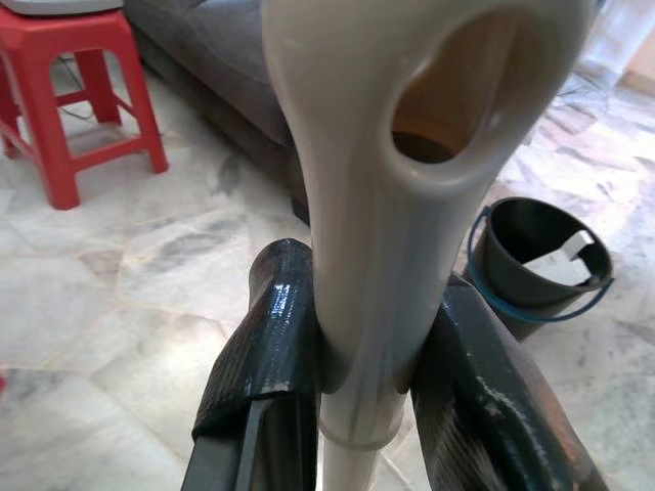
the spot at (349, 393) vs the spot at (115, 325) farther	spot at (115, 325)
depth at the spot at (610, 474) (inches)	31
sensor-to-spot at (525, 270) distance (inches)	31
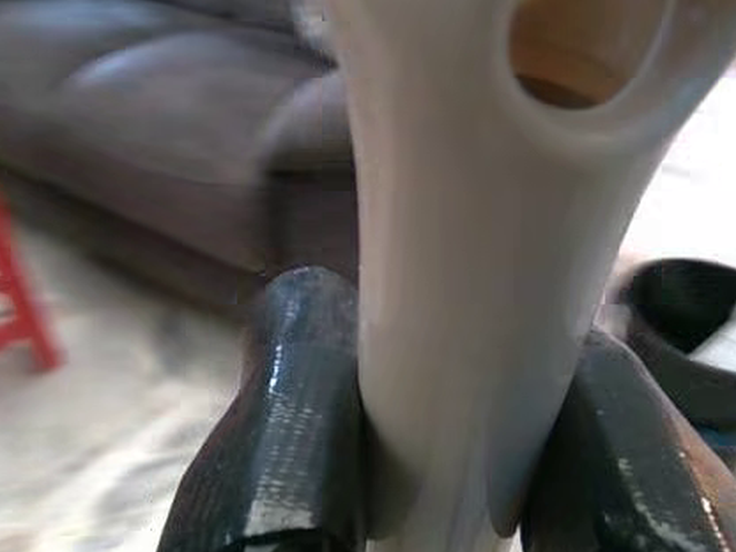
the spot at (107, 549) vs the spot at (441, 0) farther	spot at (107, 549)
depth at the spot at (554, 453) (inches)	3
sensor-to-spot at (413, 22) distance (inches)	2
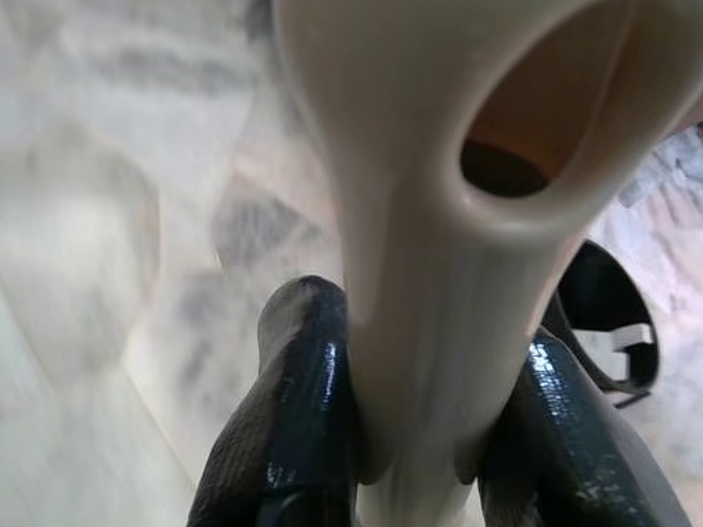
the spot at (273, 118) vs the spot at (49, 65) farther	spot at (273, 118)
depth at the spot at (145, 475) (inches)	26
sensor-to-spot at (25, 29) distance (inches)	33
